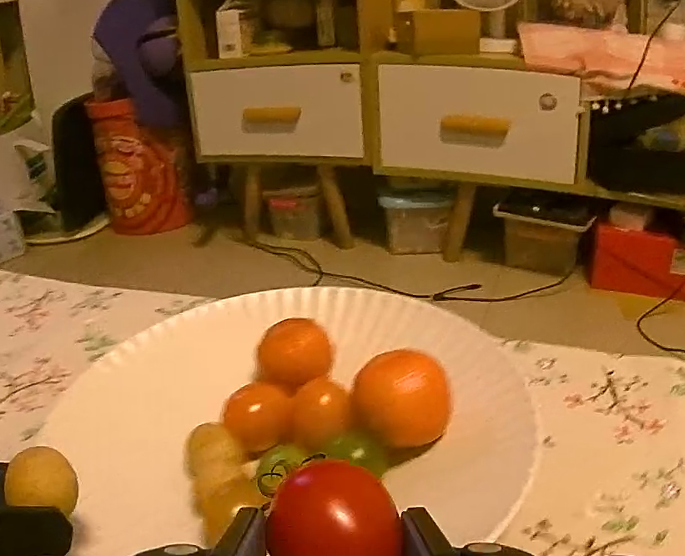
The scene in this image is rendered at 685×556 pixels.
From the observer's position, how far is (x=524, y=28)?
3.506 ft

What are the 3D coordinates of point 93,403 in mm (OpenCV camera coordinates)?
(-117, 56, 271)

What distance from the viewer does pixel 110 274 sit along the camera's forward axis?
1.295 m

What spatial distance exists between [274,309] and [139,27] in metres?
1.178

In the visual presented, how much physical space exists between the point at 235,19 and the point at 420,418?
1.111 metres

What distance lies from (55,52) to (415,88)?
1.172 meters

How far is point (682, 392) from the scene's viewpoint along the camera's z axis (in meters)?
0.290

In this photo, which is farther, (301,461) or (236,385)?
(236,385)

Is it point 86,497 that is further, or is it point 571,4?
point 571,4

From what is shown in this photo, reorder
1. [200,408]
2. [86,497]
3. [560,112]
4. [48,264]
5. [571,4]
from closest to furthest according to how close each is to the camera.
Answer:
[86,497]
[200,408]
[560,112]
[571,4]
[48,264]

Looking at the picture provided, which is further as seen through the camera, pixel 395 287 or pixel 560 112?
pixel 395 287

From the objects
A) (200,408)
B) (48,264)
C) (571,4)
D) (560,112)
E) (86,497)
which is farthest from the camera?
(48,264)

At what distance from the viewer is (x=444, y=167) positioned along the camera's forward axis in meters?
1.123

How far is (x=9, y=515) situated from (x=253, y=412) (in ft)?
0.460

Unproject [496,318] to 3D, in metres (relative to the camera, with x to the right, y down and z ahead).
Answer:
(0.262, 0.064, 1.033)

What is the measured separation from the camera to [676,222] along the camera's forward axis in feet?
3.378

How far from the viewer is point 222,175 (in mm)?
1350

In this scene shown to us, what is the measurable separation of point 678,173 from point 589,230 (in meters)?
0.238

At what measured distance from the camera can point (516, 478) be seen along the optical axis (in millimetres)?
205

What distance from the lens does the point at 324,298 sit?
1.093ft

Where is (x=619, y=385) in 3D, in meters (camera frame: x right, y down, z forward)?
(0.148, 0.053, 0.304)

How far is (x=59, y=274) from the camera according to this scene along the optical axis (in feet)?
4.348

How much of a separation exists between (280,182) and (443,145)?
1.237ft
